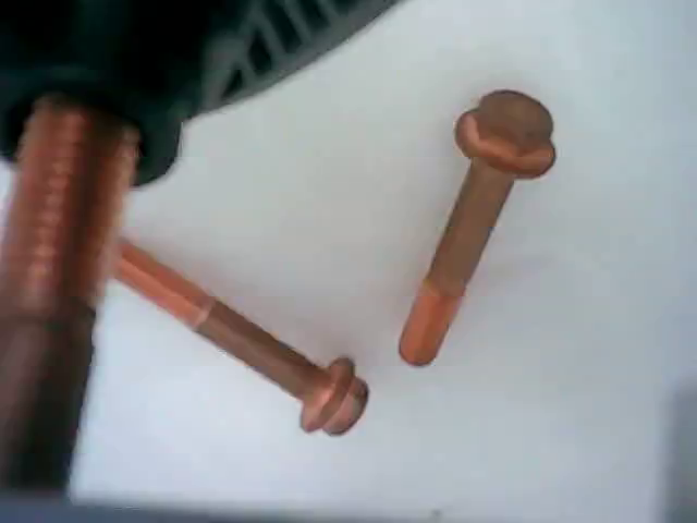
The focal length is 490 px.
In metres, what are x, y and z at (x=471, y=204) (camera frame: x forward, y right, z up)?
(0.106, 0.028, 0.011)

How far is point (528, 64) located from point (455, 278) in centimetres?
4.8

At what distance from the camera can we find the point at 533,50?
10.4cm

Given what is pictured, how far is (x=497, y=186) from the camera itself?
0.340ft

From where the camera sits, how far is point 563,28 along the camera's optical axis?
0.101 m

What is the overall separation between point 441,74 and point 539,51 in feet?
0.067

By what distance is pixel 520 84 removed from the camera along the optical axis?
0.108m

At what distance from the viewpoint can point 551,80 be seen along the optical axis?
0.108 metres

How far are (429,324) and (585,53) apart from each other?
2.64 inches

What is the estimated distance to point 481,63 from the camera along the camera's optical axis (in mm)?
107

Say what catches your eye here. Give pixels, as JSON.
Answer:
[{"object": "black sleeve", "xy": [109, 87]}]

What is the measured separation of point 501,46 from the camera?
4.10 inches

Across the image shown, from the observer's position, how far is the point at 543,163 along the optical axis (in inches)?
4.06

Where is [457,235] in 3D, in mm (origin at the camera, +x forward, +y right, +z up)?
(108, 25, 4)
